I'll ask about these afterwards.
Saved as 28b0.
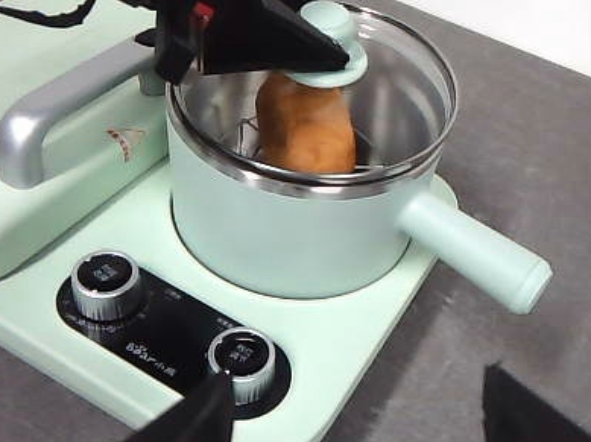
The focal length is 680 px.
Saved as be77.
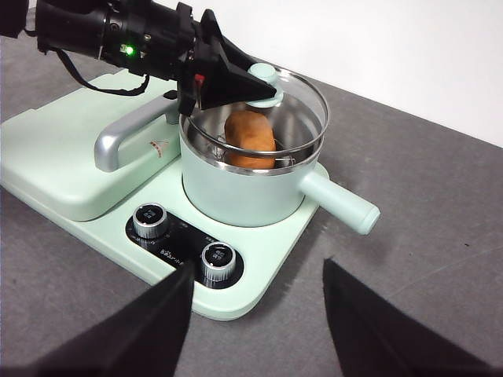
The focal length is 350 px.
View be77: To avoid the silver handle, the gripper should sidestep right.
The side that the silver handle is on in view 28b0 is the left.
